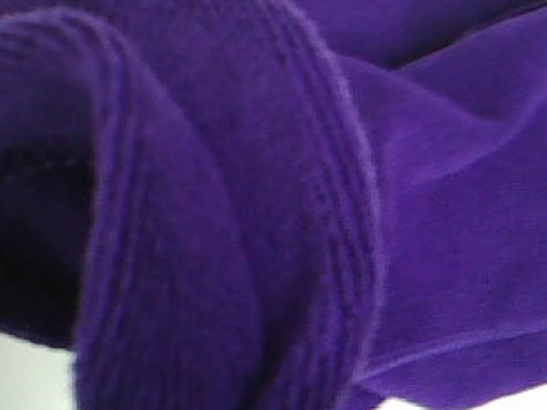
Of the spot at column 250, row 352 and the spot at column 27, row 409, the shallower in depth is the spot at column 250, row 352.
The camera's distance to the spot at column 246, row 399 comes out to 8.9 cm.
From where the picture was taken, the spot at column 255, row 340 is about 9.2 cm away.
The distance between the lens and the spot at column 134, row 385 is 8.4 cm.
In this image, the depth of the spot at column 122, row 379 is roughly 8.4 cm.
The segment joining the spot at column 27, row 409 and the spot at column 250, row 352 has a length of 13.8 cm.
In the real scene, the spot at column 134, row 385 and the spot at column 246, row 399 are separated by 1.3 cm, point to point.
